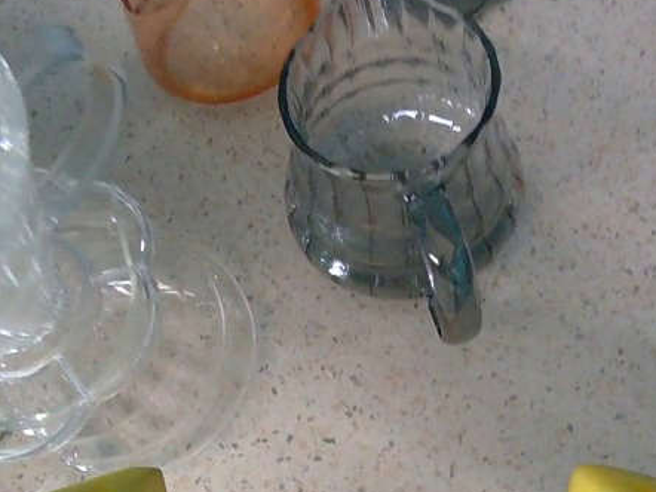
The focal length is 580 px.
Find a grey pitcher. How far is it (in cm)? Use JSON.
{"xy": [405, 185], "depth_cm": 19.1}
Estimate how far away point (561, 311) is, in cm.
26.0
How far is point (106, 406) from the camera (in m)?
0.28
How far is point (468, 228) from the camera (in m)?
0.23
